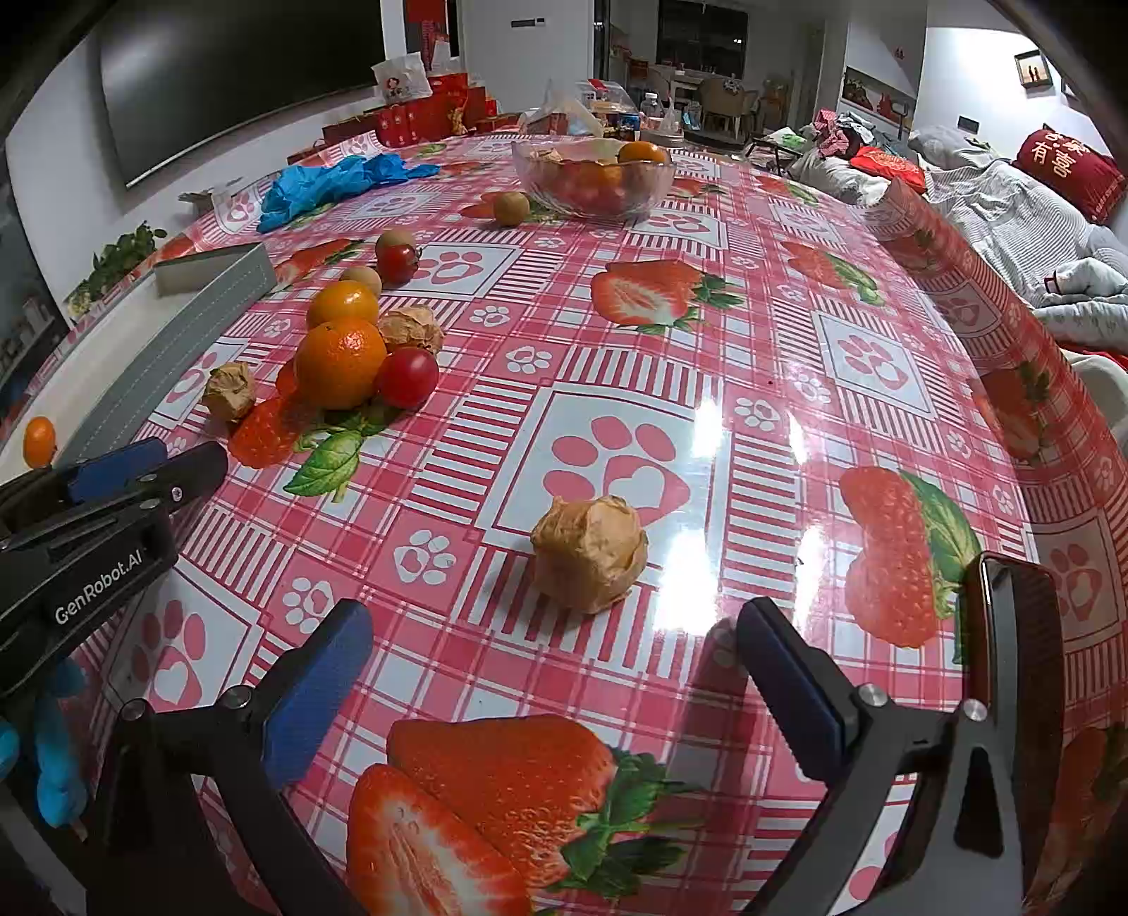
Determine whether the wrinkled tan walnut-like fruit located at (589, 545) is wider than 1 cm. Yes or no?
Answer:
Yes.
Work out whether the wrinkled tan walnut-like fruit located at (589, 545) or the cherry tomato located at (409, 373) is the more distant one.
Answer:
cherry tomato
